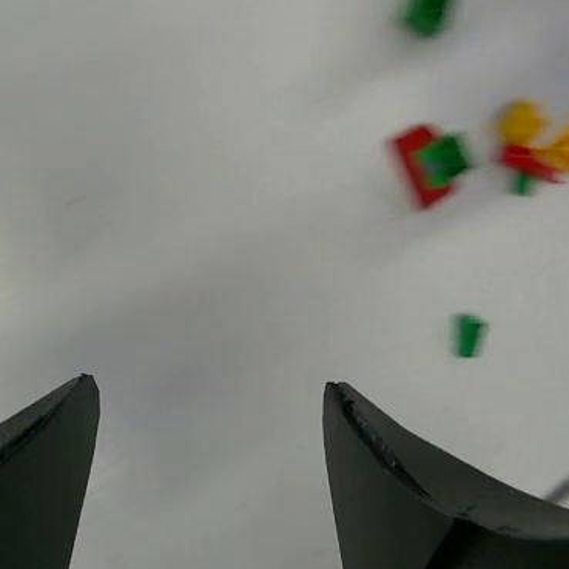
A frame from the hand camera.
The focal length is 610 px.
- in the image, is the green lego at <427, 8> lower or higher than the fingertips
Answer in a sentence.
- In the image, the green lego at <427, 8> appears higher than the fingertips.
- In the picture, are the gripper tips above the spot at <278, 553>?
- Yes.
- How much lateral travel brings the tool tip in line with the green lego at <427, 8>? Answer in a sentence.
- The lateral move that lines the hand up with the green lego at <427, 8> is 15.3 cm right.
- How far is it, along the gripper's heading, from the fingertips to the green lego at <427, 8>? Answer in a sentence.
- Only counting the approach direction, the green lego at <427, 8> is forward of the fingertip plane by 40.4 cm.
